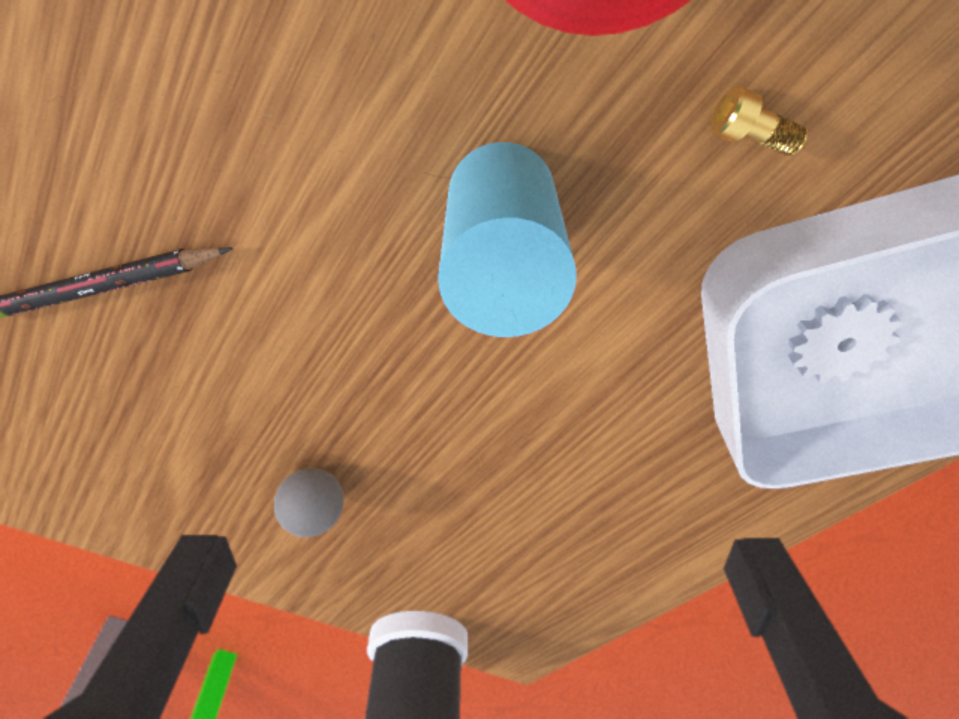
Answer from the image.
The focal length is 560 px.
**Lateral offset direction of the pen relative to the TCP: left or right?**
Left

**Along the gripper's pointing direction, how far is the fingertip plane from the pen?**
170 millimeters

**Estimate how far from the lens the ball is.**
336 millimeters

